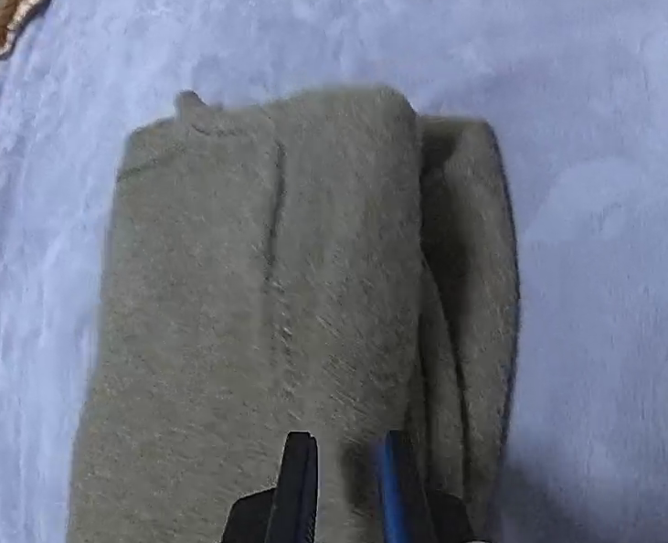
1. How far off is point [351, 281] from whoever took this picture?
Its depth is about 15.0 centimetres.
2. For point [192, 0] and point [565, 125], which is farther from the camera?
Farther: point [192, 0]
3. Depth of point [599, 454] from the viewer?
It's 13.7 centimetres away.
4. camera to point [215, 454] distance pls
I'd say 17.6 centimetres.
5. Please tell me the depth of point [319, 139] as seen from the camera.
17.6 centimetres from the camera.
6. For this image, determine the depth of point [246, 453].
Roughly 16.8 centimetres from the viewpoint.
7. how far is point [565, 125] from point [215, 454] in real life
The distance is about 15.3 centimetres.
